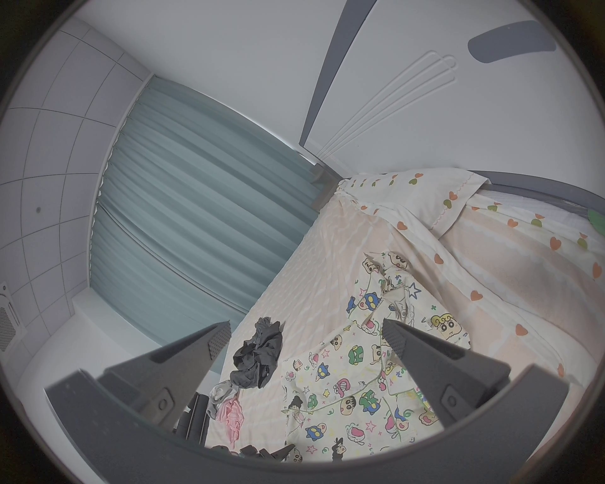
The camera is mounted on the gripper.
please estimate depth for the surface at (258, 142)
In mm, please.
1344 mm
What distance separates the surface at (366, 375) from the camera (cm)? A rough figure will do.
27 cm
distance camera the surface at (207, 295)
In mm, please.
1650 mm
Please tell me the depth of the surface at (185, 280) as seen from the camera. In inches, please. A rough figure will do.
62 in
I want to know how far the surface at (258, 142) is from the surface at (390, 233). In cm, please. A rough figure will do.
148 cm
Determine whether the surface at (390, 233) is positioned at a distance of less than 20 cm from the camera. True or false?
False
